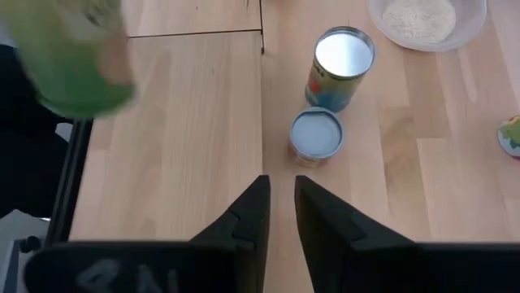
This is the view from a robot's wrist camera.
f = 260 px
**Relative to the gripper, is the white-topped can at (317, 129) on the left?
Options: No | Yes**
No

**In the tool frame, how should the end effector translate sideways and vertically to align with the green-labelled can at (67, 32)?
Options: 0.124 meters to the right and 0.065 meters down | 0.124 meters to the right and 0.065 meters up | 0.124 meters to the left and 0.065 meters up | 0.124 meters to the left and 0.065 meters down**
0.124 meters to the left and 0.065 meters up

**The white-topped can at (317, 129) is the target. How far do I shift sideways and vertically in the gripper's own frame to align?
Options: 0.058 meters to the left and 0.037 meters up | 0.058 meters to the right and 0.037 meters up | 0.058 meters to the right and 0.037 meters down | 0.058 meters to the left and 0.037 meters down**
0.058 meters to the right and 0.037 meters down

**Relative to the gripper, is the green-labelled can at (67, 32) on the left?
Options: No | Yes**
Yes

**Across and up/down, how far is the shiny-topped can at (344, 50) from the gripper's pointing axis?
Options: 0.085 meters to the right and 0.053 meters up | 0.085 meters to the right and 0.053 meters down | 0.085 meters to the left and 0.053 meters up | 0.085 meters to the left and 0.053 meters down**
0.085 meters to the right and 0.053 meters up

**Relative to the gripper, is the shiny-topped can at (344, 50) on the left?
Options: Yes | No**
No

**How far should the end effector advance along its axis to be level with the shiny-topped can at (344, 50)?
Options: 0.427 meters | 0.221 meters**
0.221 meters

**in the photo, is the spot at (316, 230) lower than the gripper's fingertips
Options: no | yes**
yes

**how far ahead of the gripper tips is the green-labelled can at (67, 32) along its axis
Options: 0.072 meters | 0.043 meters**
0.072 meters

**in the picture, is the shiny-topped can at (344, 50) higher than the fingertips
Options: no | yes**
yes

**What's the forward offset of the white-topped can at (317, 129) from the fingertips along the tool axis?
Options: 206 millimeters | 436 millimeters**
206 millimeters

